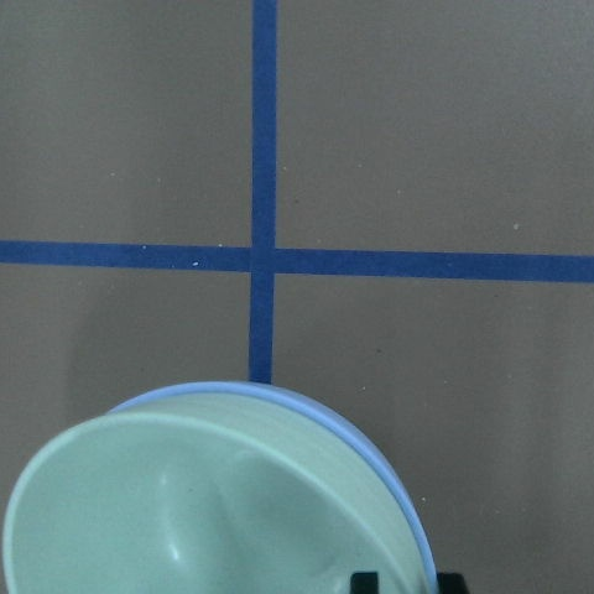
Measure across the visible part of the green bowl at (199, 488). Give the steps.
Actual size ≈ 12.5 cm
Edges: (15, 488), (396, 488)
Apparent size = 396 - 15 = 381 px
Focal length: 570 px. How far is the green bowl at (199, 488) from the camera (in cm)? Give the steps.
Distance from the camera = focal length · actual size / apparent size = 570 · 12.5 / 381 = 18.7 cm
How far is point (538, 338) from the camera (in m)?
0.216
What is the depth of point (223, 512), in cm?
21.0
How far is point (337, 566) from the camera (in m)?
0.206
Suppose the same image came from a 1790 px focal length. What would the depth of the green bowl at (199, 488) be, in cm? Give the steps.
Distance from the camera = focal length · actual size / apparent size = 1790 · 12.5 / 381 = 58.7 cm
